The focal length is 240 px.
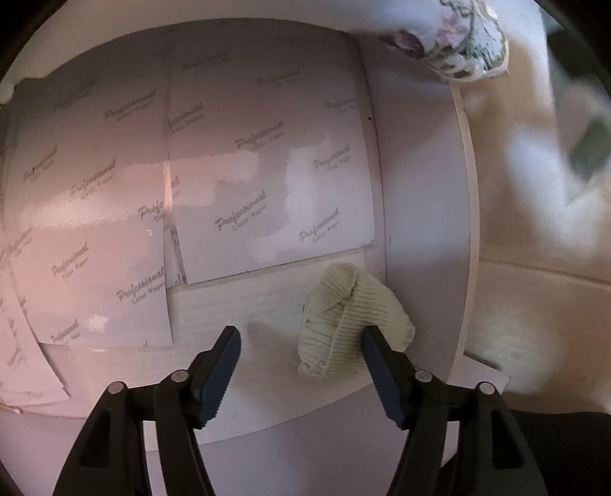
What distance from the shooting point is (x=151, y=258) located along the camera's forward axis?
105 mm

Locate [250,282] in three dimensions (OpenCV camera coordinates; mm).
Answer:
(-28, 11, 131)

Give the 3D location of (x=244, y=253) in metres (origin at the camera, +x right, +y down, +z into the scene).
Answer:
(-0.030, -0.006, 0.126)

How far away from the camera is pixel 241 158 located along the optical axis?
0.115 meters

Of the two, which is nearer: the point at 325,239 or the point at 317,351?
the point at 317,351

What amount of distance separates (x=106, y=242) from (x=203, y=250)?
5.7 centimetres

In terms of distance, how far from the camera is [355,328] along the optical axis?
101 millimetres

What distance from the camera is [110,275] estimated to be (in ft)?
0.312

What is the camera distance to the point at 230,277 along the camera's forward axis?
12.5cm

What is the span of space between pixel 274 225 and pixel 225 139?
0.056 meters

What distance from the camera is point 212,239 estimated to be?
117mm

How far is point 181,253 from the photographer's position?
0.111 metres

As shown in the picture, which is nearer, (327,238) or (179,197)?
(179,197)

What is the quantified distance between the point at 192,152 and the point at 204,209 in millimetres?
32

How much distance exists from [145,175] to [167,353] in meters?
0.100

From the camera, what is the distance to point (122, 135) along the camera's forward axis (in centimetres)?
8.4

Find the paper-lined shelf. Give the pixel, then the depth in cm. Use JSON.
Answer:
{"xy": [214, 298], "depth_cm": 12.3}
